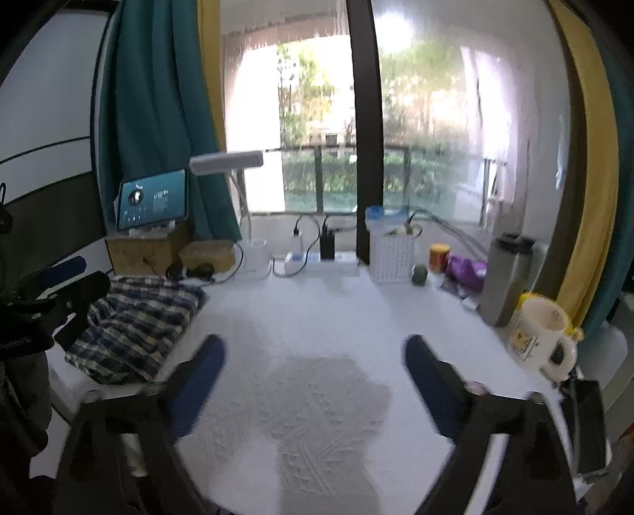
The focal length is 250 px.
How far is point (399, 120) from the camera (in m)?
0.505
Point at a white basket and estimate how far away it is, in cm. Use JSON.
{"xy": [390, 251], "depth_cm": 51.3}
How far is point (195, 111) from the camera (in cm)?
49.0
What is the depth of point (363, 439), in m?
0.225
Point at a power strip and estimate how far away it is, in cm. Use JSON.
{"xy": [344, 263], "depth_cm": 61.0}
